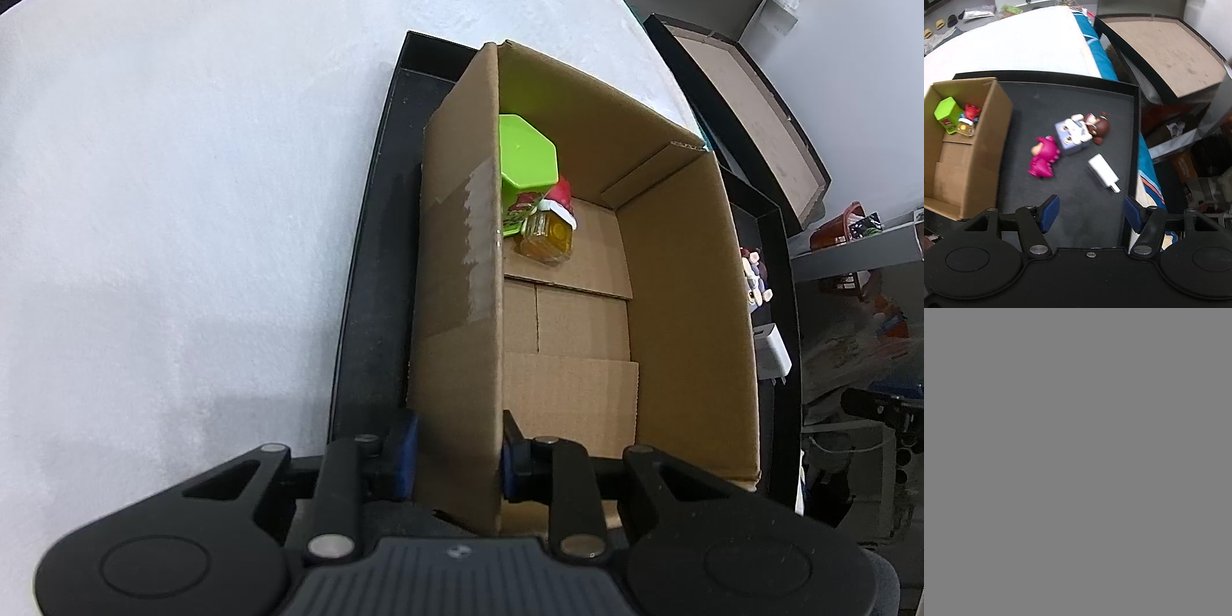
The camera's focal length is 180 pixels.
[request] distance from the white charger at [1103, 173] to the brown-haired doll at [1098, 128], in mm?
[reply] 75 mm
[request] I'd like the distance from the camera to the brown-haired doll at [1098, 128]. (Unit: mm)
[reply] 282 mm
[request] Give me the direct distance from the black tray at [1077, 189] to the spot at [950, 134]. (Unit: mm)
[reply] 277 mm
[request] Nearer to camera: the white charger at [1103, 173], or the spot at [1190, 229]?
[reply] the spot at [1190, 229]
[request] When you look at this picture and think about how far things are from the camera, which would you say is nearer, the spot at [1050, 57] or the black tray at [1077, 189]?
[reply] the black tray at [1077, 189]
[request] As seen in the photo, which lies farther from the camera: the spot at [1027, 66] or the spot at [950, 134]?
[reply] the spot at [1027, 66]
